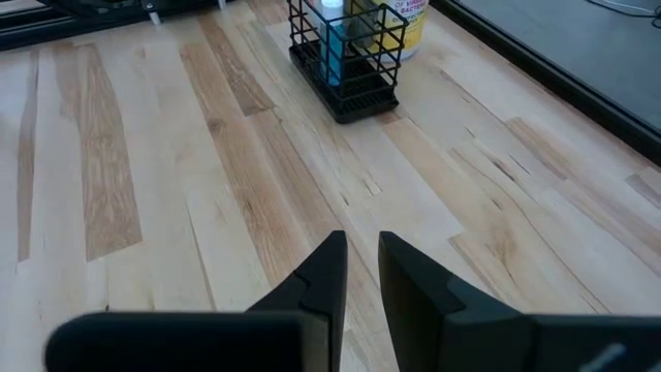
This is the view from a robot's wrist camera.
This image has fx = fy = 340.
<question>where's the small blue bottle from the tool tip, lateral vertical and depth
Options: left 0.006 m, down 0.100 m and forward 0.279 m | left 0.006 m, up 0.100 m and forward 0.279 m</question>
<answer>left 0.006 m, up 0.100 m and forward 0.279 m</answer>
